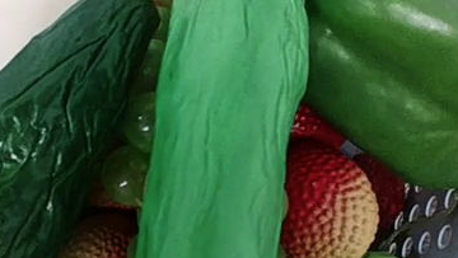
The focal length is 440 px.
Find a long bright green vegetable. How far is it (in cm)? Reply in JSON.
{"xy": [234, 64], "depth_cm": 7.1}
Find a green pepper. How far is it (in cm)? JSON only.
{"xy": [433, 71], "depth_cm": 9.5}
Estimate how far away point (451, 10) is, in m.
0.093
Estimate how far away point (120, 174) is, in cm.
12.5
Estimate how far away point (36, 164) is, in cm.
9.8
